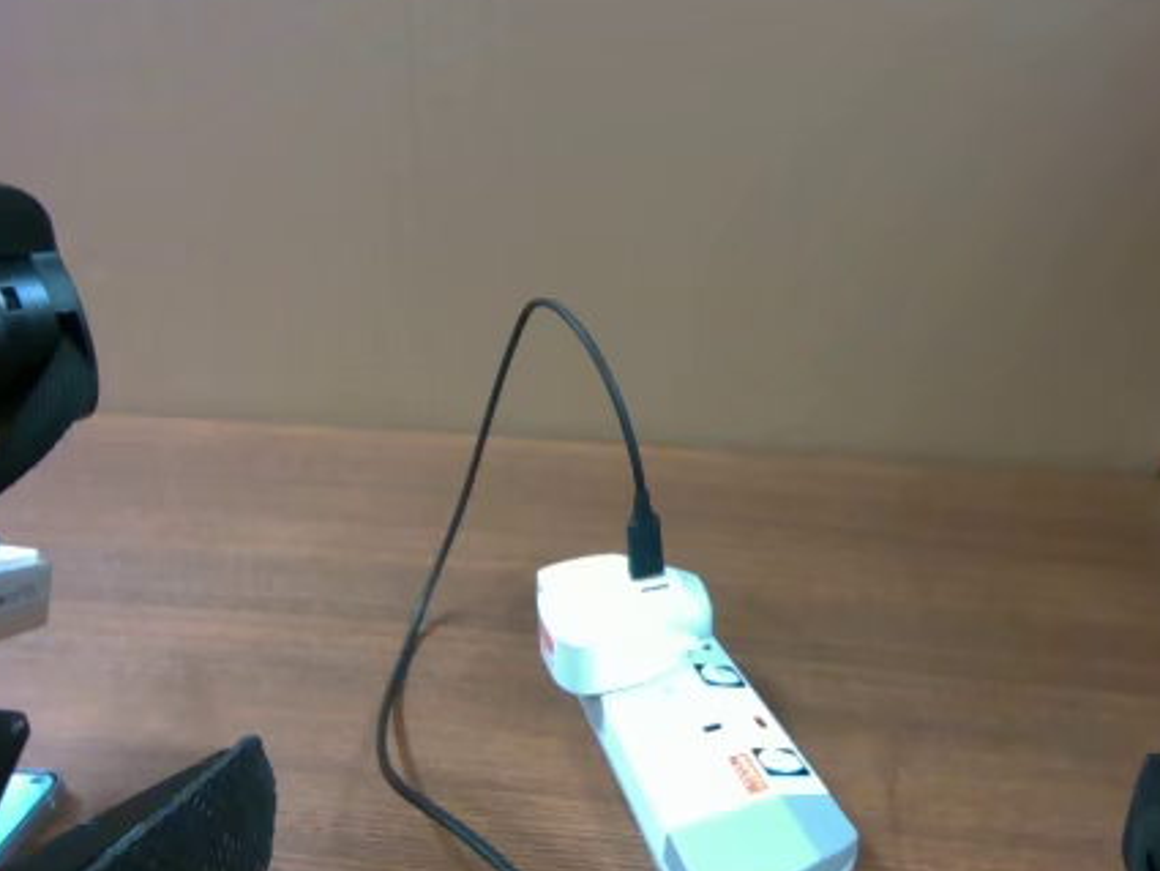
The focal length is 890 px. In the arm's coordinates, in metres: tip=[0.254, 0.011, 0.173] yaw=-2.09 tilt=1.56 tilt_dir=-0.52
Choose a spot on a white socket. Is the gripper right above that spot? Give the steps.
White socket: pixel (697, 760)
Where the gripper would land: below the image
Gap right in the image: about 0.006 m
Gap up in the image: about 0.177 m
Image right, in the arm's axes = (cos(yaw), sin(yaw)) = (cos(-2.09), sin(-2.09)) = (-0.496, -0.868)
Image up, in the arm's axes = (-sin(yaw), cos(yaw)) = (0.868, -0.496)
Move = gap right * image right + gap up * image up = 0.006 * (-0.496, -0.868) + 0.177 * (0.868, -0.496) = (0.151, -0.093) m
New position = tip + move = (0.254, 0.011) + (0.151, -0.093) = (0.405, -0.082) m
Length of the move = sqrt(0.151^2 + (-0.093)^2) = 0.177 m
Lined up (within 0.02 m)? 0.177 >= 0.02, so no
